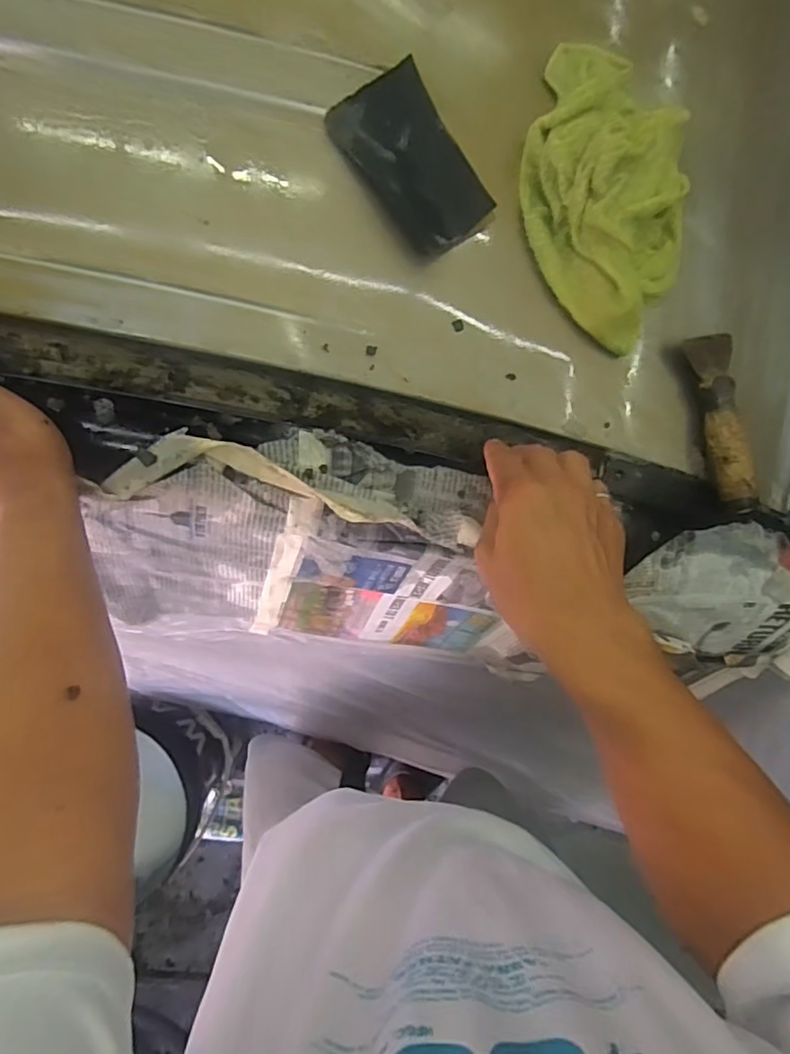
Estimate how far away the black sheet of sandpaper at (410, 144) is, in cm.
38.2
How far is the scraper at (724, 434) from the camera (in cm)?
45.1
